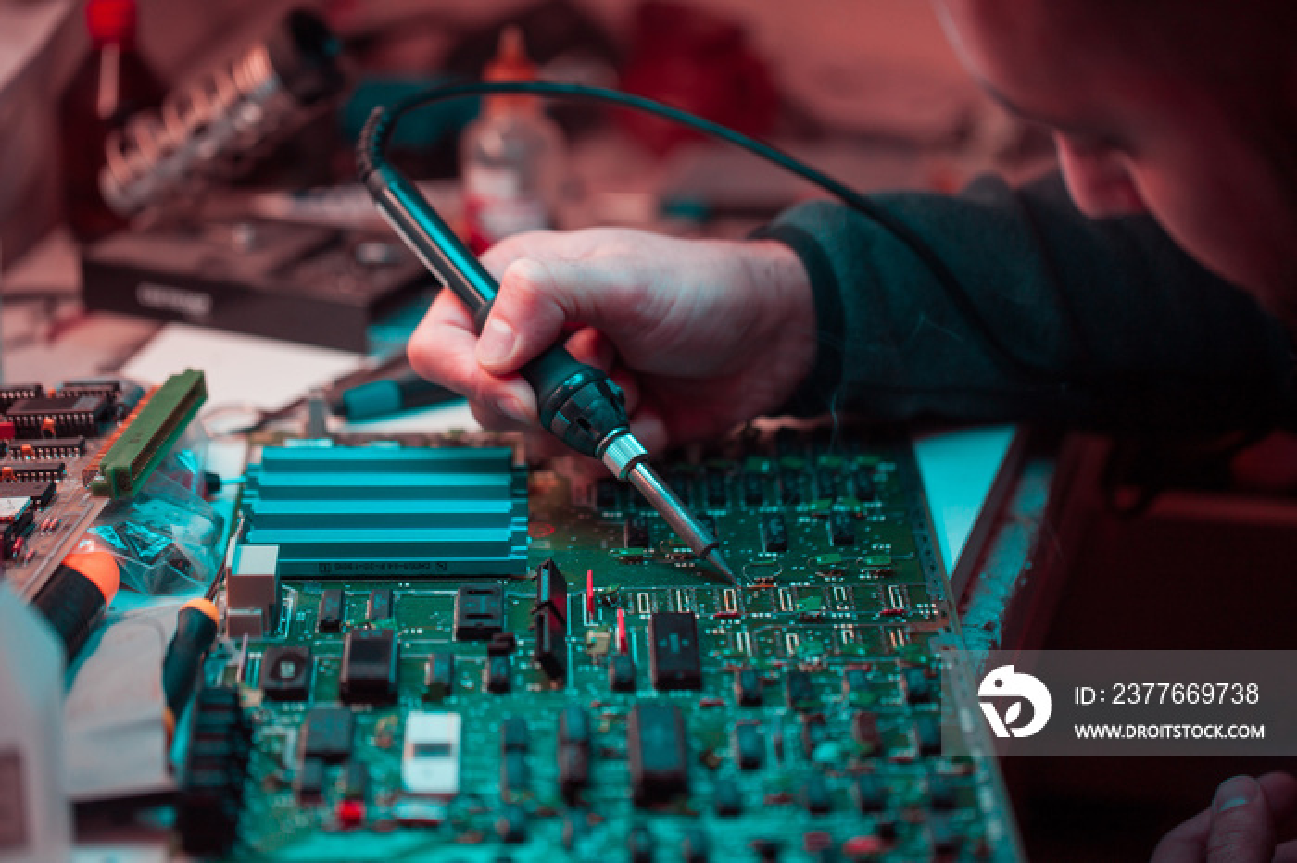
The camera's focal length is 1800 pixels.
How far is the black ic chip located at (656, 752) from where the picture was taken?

19.3 in

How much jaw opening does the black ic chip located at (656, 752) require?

0.6 in

